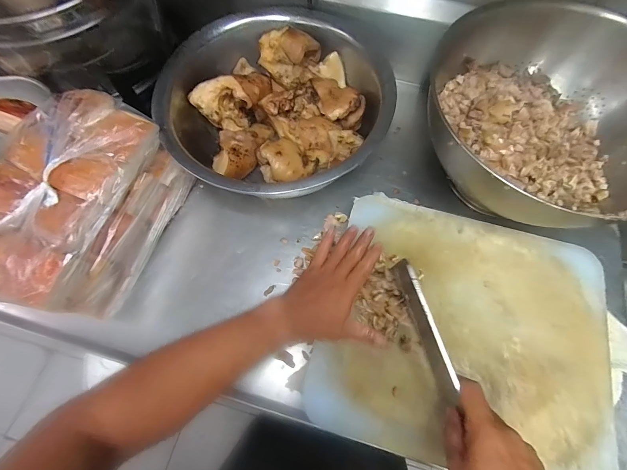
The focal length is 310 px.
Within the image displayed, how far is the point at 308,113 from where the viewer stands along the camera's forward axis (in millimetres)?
572

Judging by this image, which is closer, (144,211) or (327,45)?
(144,211)

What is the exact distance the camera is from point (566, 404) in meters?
0.40

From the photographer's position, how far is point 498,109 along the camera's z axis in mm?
456

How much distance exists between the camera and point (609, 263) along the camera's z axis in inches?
20.32

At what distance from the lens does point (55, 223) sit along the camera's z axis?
398 mm

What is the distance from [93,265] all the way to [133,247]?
6.6 cm

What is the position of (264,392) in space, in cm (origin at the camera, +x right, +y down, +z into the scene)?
(-7.0, 22.7, 45.9)

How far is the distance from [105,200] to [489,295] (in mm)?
556

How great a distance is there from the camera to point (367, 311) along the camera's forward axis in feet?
1.42

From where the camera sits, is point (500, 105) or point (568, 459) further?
point (500, 105)

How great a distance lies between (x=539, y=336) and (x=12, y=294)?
680mm

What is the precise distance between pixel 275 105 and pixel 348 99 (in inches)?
4.97

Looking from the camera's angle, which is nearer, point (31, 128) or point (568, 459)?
point (568, 459)

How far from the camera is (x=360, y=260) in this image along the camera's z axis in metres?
0.44

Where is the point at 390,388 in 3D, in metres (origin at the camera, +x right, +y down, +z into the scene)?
(0.102, 0.202, 0.412)

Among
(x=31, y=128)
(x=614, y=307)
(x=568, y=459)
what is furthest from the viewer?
(x=614, y=307)

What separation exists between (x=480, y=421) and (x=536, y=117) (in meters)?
0.44

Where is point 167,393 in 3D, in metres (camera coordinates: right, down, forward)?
(-0.136, 0.148, 0.300)

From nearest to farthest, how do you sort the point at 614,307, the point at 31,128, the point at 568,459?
the point at 568,459, the point at 31,128, the point at 614,307

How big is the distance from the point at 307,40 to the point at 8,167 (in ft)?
1.57

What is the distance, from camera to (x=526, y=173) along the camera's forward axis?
0.42 meters

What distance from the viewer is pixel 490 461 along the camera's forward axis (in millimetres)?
272
